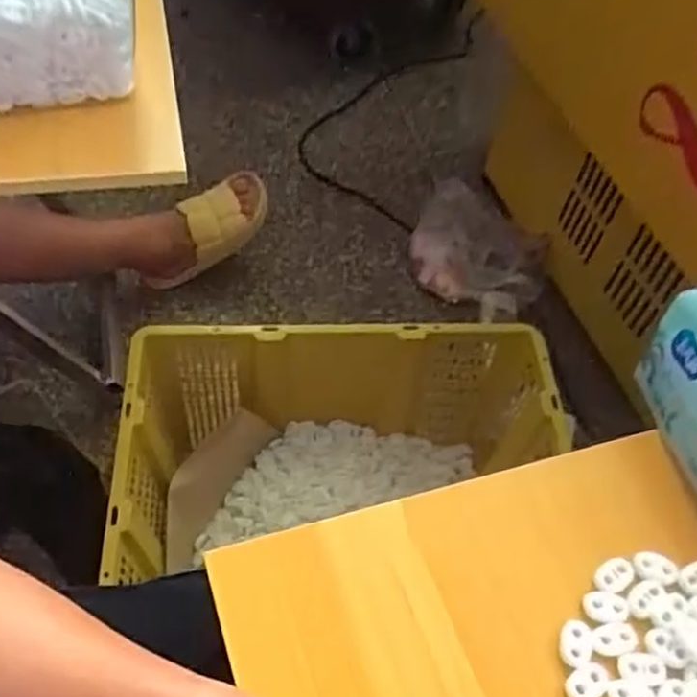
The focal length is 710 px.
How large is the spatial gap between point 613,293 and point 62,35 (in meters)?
0.822

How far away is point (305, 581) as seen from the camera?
0.369 metres

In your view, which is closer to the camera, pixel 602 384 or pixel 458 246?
pixel 602 384

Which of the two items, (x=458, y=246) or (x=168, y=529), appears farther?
(x=458, y=246)

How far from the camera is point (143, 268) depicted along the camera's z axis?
1118mm

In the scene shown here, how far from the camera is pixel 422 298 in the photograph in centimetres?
118.0

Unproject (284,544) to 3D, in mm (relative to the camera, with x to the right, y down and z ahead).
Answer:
(-35, 107, 369)

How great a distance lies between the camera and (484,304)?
1.133 meters

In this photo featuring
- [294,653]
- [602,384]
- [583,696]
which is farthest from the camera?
[602,384]

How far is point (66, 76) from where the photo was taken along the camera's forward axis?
542 mm

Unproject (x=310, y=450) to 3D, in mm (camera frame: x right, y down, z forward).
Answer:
(-52, 138, 918)

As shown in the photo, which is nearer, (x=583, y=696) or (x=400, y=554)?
(x=583, y=696)

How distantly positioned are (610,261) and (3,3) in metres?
0.848

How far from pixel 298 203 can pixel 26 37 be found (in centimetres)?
77.3

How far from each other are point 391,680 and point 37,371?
873 millimetres

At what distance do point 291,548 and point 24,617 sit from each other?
0.140m

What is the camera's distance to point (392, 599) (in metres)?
0.374

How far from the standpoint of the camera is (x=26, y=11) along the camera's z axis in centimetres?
50.4

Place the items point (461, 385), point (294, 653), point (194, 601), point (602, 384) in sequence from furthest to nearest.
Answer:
point (602, 384) → point (461, 385) → point (194, 601) → point (294, 653)

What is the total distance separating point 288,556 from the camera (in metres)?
0.369

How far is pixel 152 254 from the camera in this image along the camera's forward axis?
108.9cm

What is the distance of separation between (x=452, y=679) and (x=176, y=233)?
2.782ft

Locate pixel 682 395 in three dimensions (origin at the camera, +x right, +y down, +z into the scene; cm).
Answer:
(18.7, 2.9, 40.9)
